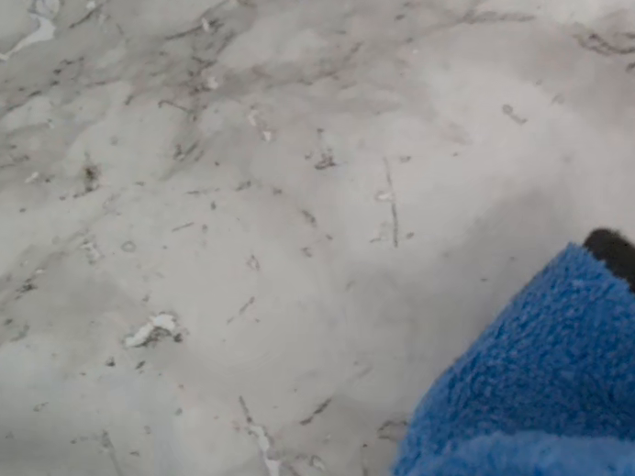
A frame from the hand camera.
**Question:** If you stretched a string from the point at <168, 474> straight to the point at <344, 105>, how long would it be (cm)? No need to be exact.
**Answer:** 9 cm

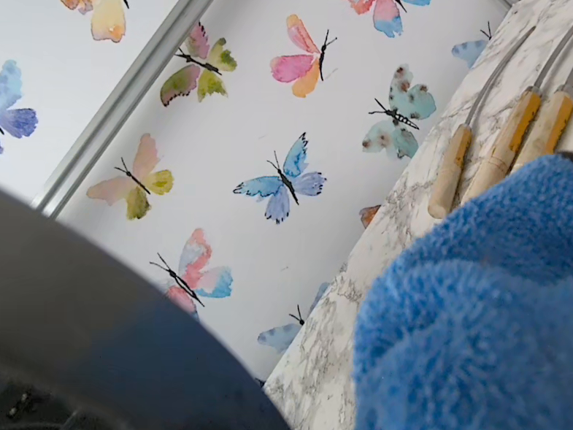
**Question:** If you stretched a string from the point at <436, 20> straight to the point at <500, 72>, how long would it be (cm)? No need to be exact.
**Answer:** 22 cm

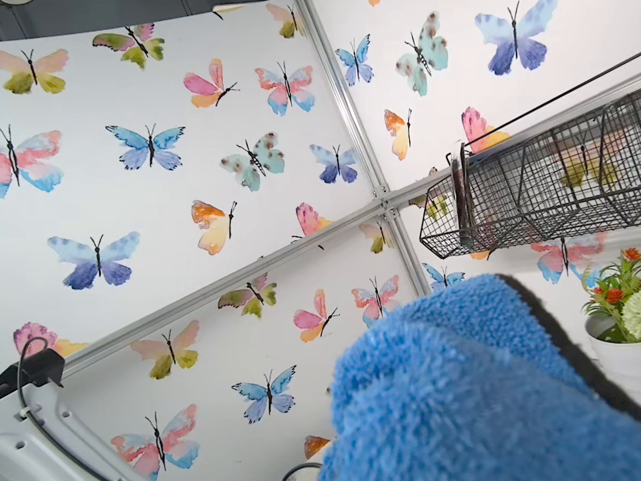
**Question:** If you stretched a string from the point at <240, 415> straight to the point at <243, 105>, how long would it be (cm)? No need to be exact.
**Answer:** 64 cm

